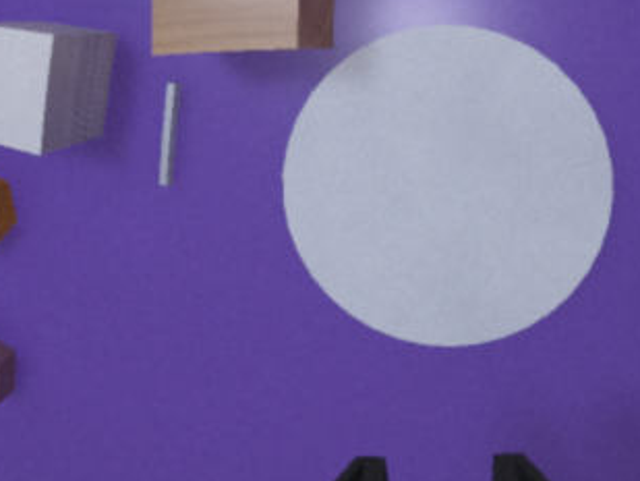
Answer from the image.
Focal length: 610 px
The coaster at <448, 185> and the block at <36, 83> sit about 4.8 in from each other.
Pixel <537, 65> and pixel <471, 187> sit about 1.6 in from each other.
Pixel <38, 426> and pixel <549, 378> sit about 8.6 in from each other.
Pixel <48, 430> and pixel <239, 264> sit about 5.2 in from each other.
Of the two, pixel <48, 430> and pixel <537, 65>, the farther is pixel <48, 430>.
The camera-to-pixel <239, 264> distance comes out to 7.8 in.
